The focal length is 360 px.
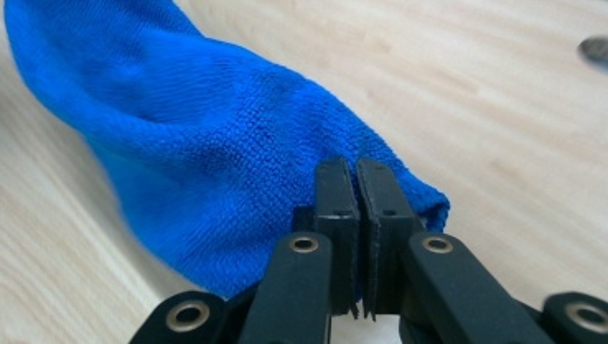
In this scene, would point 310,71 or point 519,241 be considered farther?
point 310,71

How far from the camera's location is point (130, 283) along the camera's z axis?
17.4 centimetres

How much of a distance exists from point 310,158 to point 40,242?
15.8 cm

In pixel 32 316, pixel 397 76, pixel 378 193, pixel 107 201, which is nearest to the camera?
pixel 378 193

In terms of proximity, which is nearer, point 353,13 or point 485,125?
point 485,125

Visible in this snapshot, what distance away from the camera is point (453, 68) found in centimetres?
25.6

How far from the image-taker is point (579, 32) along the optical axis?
27.7 cm

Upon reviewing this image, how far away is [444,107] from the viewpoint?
23.3 centimetres

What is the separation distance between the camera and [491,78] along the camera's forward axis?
0.248 m

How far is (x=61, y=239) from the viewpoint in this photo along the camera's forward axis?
190mm

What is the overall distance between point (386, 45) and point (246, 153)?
20.0 cm

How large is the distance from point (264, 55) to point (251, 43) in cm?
1.9

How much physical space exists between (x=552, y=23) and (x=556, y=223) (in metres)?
0.198

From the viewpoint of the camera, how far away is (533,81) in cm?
24.5

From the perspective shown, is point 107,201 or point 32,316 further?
point 107,201

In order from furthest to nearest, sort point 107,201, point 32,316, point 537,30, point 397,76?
point 537,30 → point 397,76 → point 107,201 → point 32,316

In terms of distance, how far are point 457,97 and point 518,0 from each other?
152 millimetres

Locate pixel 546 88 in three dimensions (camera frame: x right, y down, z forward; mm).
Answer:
(170, -59, 241)

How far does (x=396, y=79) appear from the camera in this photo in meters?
0.251

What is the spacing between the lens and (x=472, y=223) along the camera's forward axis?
7.22 inches

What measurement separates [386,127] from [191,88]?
0.125 metres

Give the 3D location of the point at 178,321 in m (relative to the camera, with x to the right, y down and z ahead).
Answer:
(-0.019, 0.023, 0.057)

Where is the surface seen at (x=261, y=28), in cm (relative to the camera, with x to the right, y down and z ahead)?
(-3.5, -11.9, 29.5)
